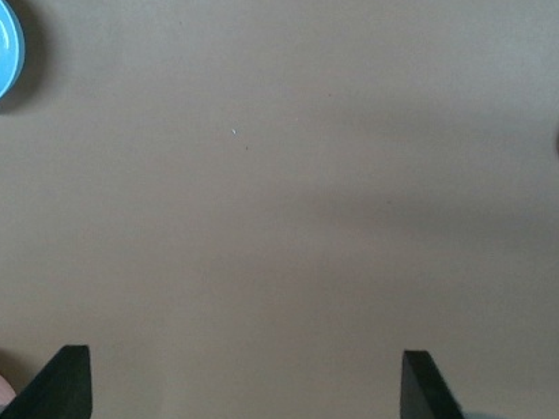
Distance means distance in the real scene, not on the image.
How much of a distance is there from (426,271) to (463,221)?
0.07 meters

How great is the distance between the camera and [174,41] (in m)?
0.54

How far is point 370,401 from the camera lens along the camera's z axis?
67.1 centimetres

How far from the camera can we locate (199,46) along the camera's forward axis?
0.54 metres

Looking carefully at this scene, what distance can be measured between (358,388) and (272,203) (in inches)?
10.31

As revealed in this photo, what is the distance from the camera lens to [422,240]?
611 millimetres

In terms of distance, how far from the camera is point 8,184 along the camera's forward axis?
580mm

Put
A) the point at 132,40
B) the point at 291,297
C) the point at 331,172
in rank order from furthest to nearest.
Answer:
the point at 291,297
the point at 331,172
the point at 132,40

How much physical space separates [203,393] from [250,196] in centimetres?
25.9

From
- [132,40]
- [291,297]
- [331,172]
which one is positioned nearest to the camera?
[132,40]

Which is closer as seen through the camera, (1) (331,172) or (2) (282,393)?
(1) (331,172)

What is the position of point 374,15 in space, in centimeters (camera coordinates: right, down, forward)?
(9.9, -20.2, 53.8)

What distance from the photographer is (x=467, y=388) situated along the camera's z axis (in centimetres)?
67.0

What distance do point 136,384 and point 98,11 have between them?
0.44m

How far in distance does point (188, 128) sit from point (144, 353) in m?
0.28

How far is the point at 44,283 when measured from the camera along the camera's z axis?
61.5 cm

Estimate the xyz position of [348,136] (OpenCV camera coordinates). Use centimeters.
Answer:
(7.6, -8.0, 57.5)

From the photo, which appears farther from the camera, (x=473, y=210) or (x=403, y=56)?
(x=473, y=210)

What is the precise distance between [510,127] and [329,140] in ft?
0.66

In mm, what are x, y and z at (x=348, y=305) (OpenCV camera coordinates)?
(82, 113, 633)

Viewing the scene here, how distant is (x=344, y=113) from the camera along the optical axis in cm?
56.7

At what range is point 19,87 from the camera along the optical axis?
550 millimetres
